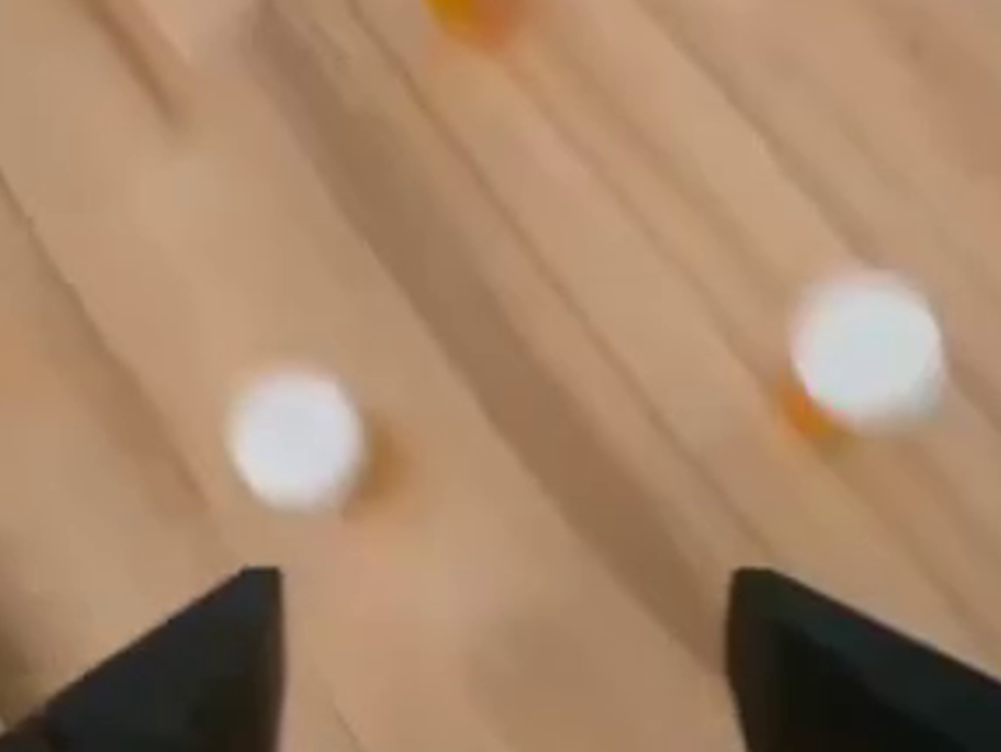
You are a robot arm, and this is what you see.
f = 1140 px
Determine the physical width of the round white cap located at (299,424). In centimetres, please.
4.7 cm
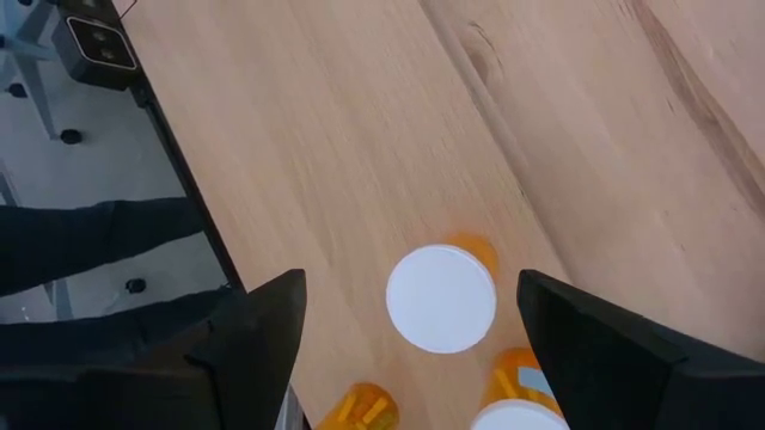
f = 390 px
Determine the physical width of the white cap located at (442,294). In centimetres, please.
4.4 cm
